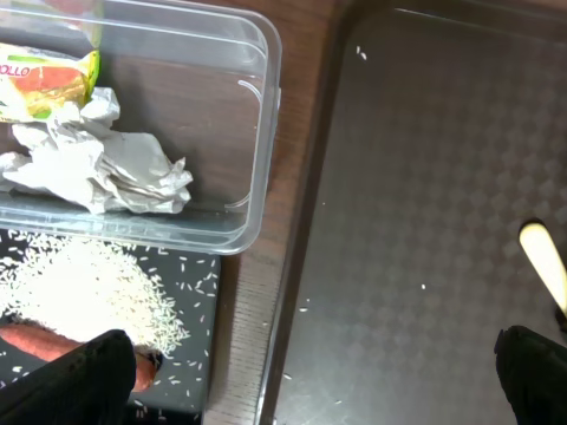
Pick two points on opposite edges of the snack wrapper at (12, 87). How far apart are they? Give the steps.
Physical size: about 5.7 cm
Edge pixels: (9, 122), (16, 45)
Size in pixels = sqrt((16 - 9)^2 + (122 - 45)^2) = 77 px
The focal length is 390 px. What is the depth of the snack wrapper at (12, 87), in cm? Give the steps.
Distance = focal length * physical size / size in pixels = 390 * 5.7 / 77 = 28.9 cm
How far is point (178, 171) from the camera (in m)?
0.282
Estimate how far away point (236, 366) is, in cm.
32.1
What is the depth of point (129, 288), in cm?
31.3
